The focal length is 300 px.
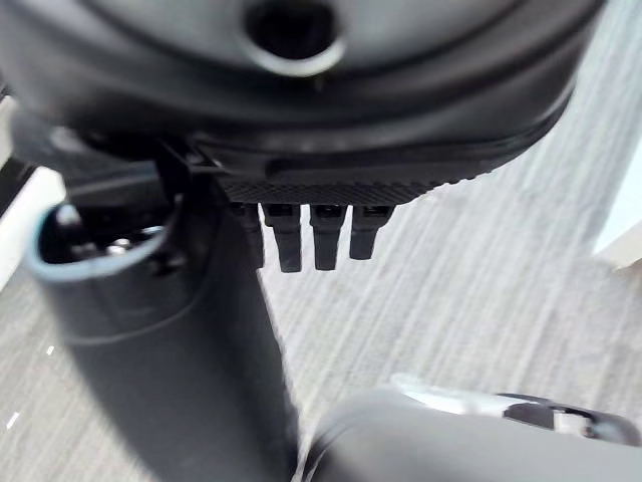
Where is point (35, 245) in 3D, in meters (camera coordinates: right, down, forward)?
(-0.051, -0.001, 0.054)

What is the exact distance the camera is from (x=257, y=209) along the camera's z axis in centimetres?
11.7

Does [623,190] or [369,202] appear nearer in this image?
[369,202]

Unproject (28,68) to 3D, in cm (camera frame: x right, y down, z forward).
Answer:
(-4.5, -2.8, 4.5)

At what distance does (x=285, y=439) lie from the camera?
0.09m

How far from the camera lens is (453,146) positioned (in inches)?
2.40

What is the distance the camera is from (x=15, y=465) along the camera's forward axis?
0.77 m

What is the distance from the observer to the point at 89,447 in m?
0.70

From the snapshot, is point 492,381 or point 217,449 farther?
point 492,381

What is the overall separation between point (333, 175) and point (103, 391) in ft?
0.22

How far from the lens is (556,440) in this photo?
0.15 meters

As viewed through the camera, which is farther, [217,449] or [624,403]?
[624,403]

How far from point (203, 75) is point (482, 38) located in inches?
1.70

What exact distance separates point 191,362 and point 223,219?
0.099 ft

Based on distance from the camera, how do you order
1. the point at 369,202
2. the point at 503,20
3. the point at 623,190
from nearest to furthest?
the point at 503,20 → the point at 369,202 → the point at 623,190

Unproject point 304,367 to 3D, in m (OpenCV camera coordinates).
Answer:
(-0.038, 0.278, 0.726)

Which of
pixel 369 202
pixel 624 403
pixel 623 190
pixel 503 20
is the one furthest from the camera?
pixel 623 190

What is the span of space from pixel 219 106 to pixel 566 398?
0.71 metres

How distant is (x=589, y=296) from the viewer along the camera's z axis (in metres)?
0.55

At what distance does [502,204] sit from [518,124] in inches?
27.42

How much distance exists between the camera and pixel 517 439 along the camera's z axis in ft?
0.49

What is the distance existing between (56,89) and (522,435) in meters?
0.22

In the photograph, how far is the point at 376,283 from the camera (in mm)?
714
